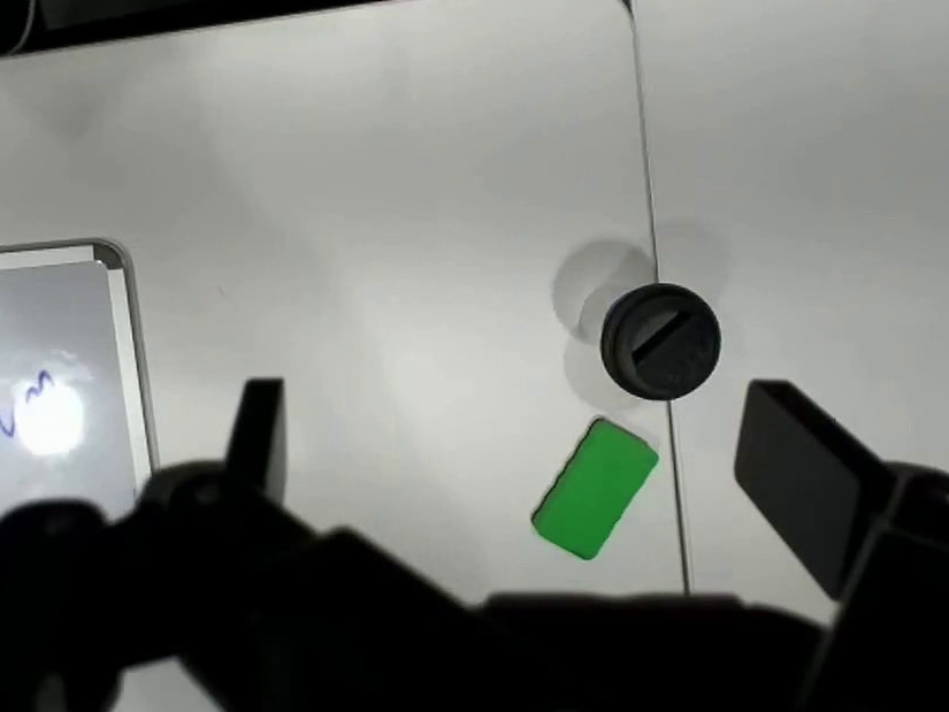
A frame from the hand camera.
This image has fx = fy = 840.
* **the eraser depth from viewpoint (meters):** 0.653
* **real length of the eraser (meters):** 0.105
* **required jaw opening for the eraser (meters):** 0.060
